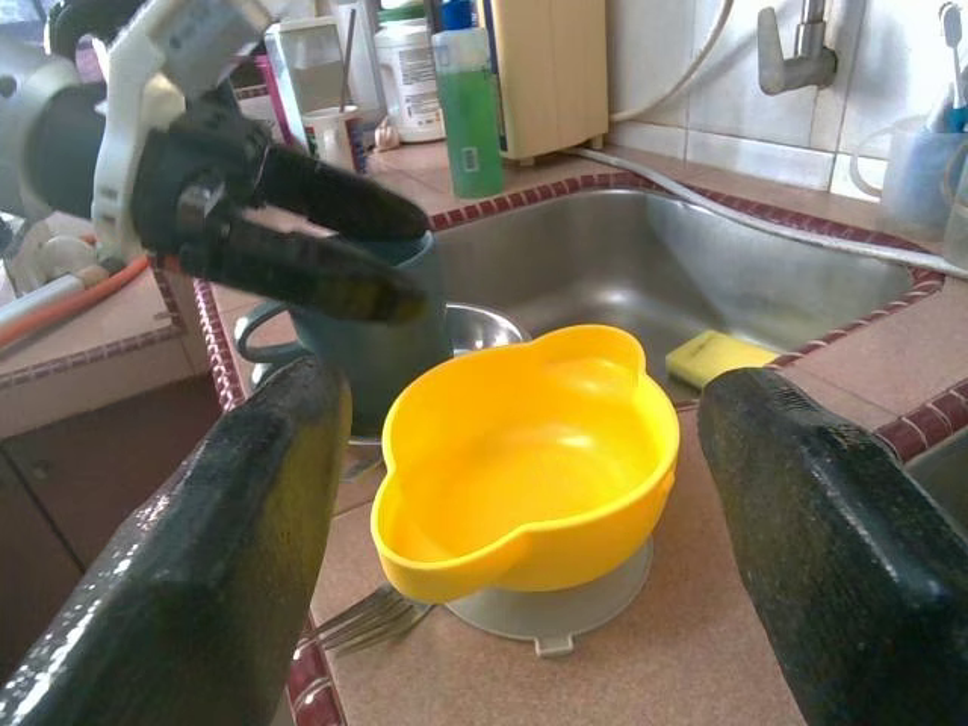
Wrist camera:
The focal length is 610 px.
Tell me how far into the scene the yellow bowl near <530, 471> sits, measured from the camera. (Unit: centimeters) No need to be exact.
~26 centimeters
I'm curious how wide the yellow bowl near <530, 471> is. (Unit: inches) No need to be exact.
~4 inches
